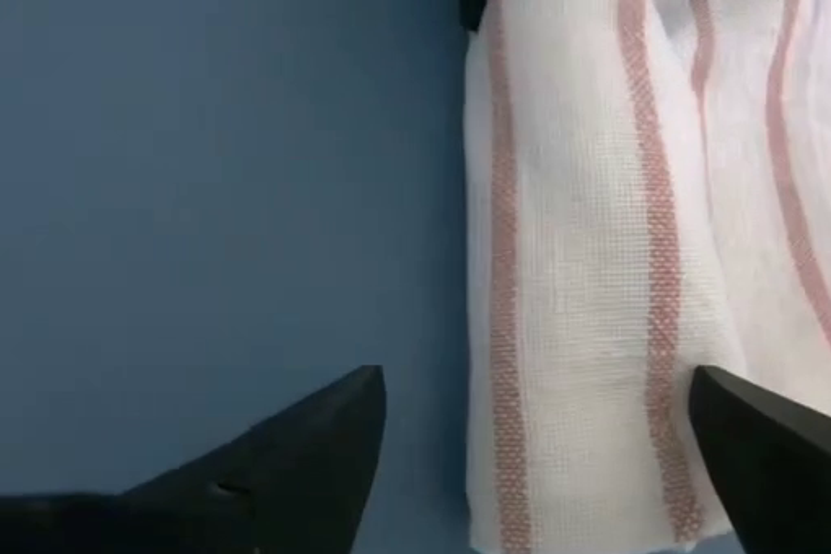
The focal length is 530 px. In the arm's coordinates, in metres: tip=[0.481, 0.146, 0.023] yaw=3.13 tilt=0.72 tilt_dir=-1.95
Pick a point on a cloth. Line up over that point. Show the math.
Cloth: pixel (678, 243)
Spot straight below the gripper: (543, 385)
Gap right in the image: about 0.025 m
Gap up in the image: about 0.028 m
Image right, in the arm's axes = (cos(yaw), sin(yaw)) = (cos(3.13), sin(3.13)) = (-1.000, 0.012)
Image up, in the arm's axes = (-sin(yaw), cos(yaw)) = (-0.012, -1.000)
Move = gap right * image right + gap up * image up = 0.025 * (-1.000, 0.012) + 0.028 * (-0.012, -1.000) = (-0.025, -0.028) m
New position = tip + move = (0.481, 0.146) + (-0.025, -0.028) = (0.456, 0.118) m
Distance to move = sqrt((-0.025)^2 + (-0.028)^2) = 0.038 m
Lined up before the move (within 0.02 m)? 0.038 >= 0.02, so no
